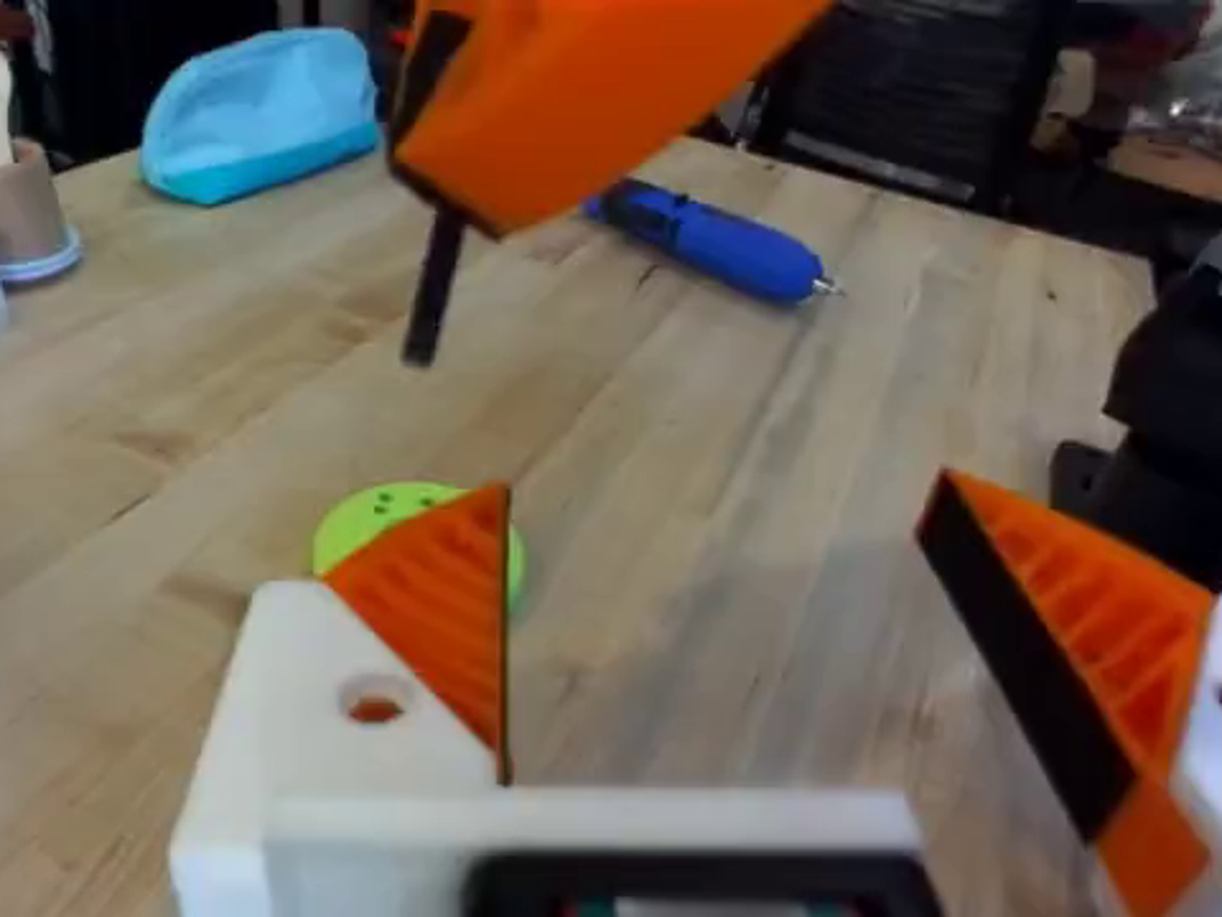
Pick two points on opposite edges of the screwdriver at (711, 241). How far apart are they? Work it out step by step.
True size ~ 4.4 cm
Edge pixels: (700, 272), (723, 213)
Size in pixels = sqrt((723 - 700)**2 + (272 - 213)**2) = 63 px
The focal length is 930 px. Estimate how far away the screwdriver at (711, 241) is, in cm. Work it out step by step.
Depth = focal length * true size / size in pixels = 930 * 4.4 / 63 = 65.0 cm
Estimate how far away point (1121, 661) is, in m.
0.121
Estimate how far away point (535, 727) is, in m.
0.345
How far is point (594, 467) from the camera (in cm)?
47.8
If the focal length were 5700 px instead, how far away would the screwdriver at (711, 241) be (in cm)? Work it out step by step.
Depth = focal length * true size / size in pixels = 5700 * 4.4 / 63 = 398.1 cm
